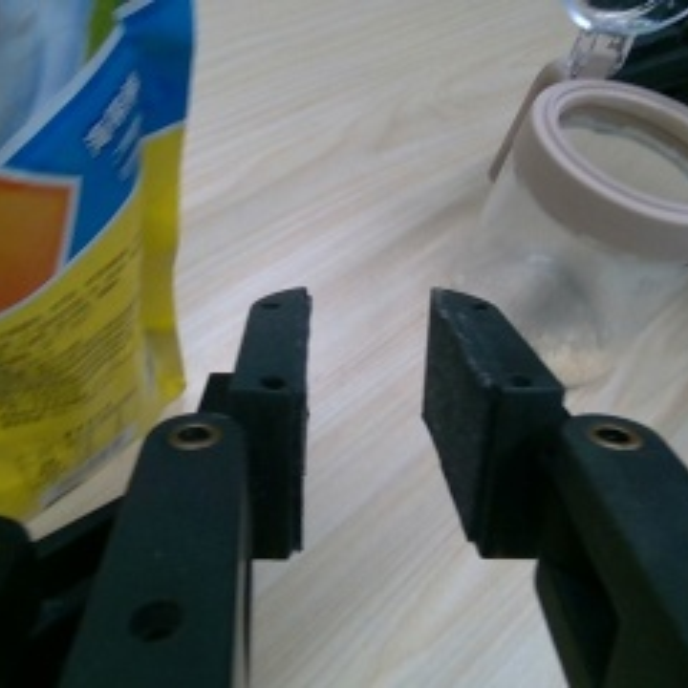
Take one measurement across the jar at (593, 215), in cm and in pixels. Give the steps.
Actual size: about 7.6 cm
Edge pixels: (511, 142), (678, 291)
Apparent size = sqrt((678 - 511)^2 + (291 - 142)^2) = 224 px
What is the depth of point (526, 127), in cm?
21.0
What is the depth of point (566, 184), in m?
0.19
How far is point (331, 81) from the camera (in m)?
0.37
